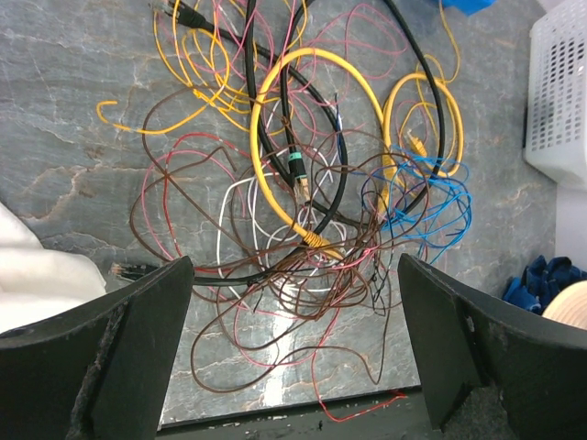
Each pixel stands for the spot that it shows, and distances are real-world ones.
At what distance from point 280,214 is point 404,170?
200 mm

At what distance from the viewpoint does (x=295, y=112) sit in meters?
0.333

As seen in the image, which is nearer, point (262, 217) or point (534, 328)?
point (534, 328)

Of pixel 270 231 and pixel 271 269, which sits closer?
pixel 271 269

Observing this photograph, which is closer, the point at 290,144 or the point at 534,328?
the point at 534,328

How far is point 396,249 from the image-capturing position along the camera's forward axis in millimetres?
421

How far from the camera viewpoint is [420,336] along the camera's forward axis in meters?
0.123

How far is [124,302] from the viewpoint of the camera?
9.5 cm

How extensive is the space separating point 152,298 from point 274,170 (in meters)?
0.220

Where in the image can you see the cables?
(312, 183)

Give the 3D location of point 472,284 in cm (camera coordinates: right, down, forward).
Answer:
(25.4, 9.3, 52.1)

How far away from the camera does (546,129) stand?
1.965 feet

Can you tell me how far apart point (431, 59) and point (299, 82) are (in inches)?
9.39

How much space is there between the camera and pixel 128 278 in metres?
0.239

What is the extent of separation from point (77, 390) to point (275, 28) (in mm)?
331

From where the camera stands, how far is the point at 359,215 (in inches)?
15.05

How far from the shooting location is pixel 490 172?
0.563m

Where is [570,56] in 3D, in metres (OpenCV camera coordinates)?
(0.444, -0.269, 0.580)
